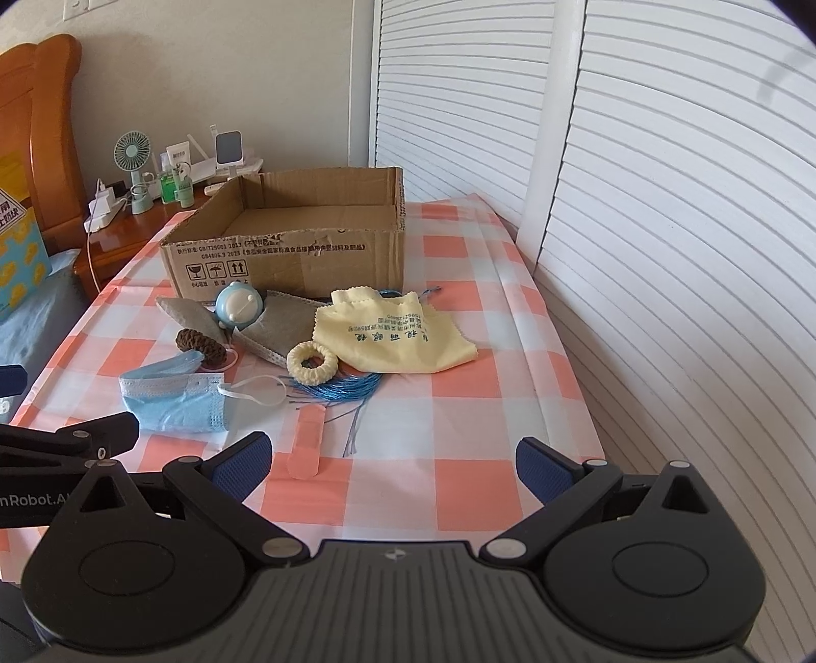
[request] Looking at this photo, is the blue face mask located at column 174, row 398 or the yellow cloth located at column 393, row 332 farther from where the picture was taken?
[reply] The yellow cloth.
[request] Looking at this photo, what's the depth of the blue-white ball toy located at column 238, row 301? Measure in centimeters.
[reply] 31.5 cm.
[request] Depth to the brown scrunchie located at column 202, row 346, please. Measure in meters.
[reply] 0.272 m.
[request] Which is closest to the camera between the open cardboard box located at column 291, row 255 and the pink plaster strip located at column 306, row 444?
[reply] The pink plaster strip.
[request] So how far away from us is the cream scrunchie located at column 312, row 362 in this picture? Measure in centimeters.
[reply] 31.4 cm.
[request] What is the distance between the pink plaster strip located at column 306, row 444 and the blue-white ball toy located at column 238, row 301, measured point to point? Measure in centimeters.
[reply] 14.7 cm.
